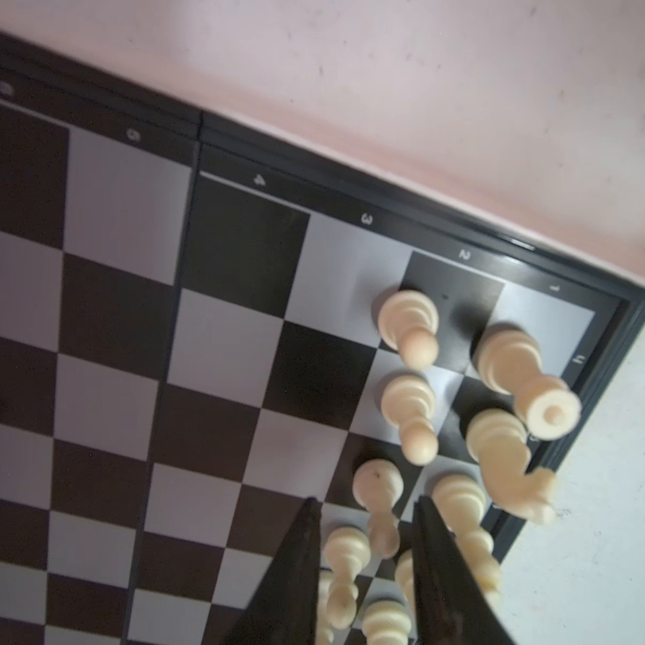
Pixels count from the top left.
how far till the fingertips are even with the board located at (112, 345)
roughly 25 millimeters

how far till the fingertips are even with the cream pawn
roughly 17 millimeters

To center the gripper on the board, go left or right?
left

How far do the fingertips need to slide left or right to match up with the cream pawn?
6 millimeters right

wrist cam: the board above or below the jaws' center line, how far
37 millimeters up

